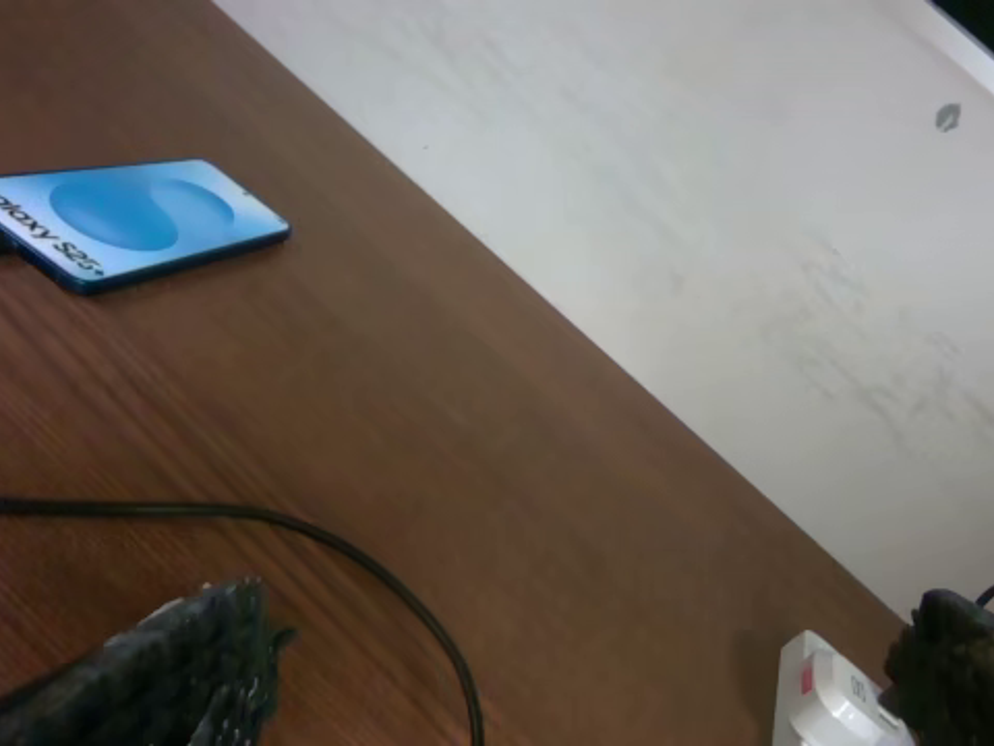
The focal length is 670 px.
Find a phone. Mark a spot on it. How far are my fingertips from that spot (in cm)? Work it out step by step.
Where the fingertips would meet: pixel (593, 618), depth: about 9.5 cm
Phone: pixel (119, 224), depth: about 34.1 cm
Ahead = object depth - fingertip depth = 34.1 - 9.5 = 24.6 cm
Right of the fingertips: about -24.3 cm
Down from the fingertips: about -11.0 cm
Distance = sqrt(ahead^2 + right^2 + down^2) = sqrt(24.6^2 + (-24.3)^2 + (-11.0)^2) = 36.3 cm
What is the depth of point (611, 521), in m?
0.45
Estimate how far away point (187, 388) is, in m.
0.30
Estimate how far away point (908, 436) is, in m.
0.59
